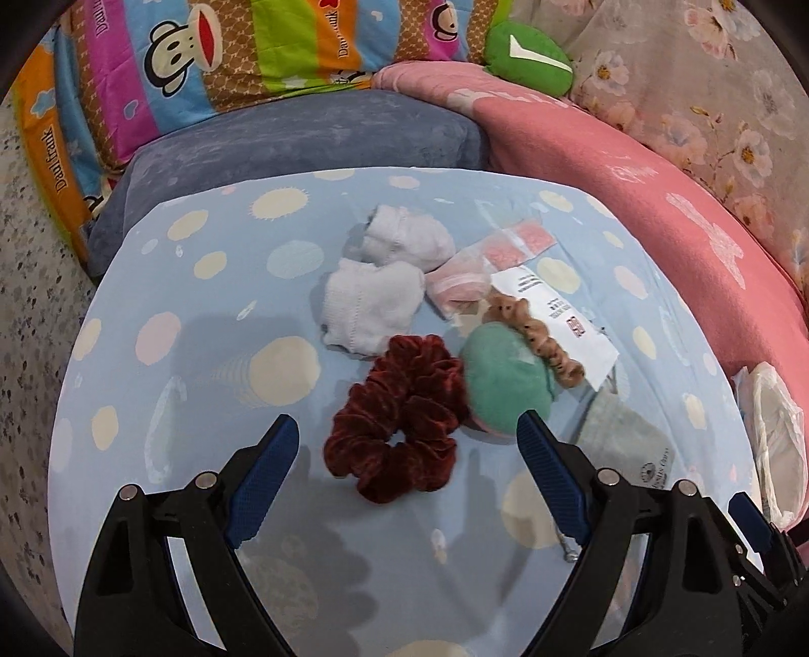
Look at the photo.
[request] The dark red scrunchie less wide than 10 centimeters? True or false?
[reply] True.
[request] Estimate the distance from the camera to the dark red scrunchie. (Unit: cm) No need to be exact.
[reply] 16
